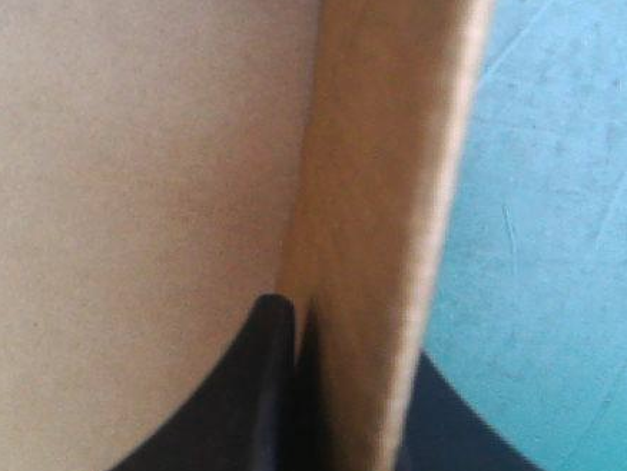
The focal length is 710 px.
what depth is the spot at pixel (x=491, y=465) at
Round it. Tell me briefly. The z-distance from the camera to the spot at pixel (x=491, y=465) is 8 centimeters.
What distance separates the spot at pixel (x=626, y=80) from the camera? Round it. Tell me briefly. Along the camera's viewing axis, the spot at pixel (x=626, y=80) is 17 centimeters out.
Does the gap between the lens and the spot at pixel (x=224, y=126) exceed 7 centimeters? Yes.
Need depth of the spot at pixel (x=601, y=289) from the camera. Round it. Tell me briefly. The range from the camera to the spot at pixel (x=601, y=289) is 18 centimeters.
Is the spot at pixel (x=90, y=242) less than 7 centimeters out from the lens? No.
